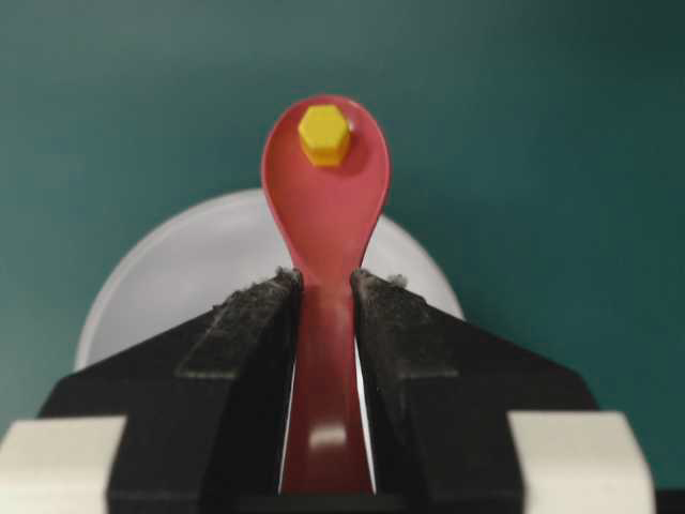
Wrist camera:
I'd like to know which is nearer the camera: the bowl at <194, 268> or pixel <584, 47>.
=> the bowl at <194, 268>
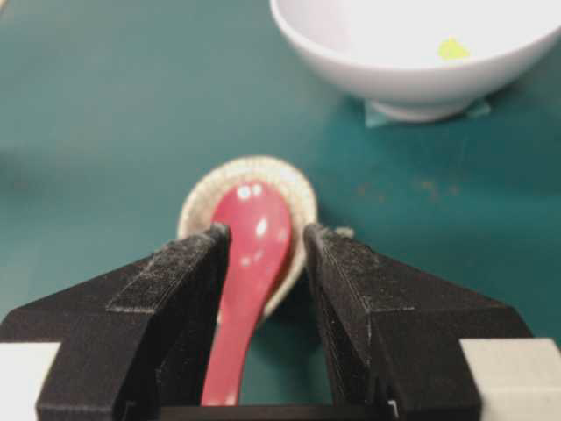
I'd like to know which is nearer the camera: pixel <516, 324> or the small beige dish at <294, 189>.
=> pixel <516, 324>
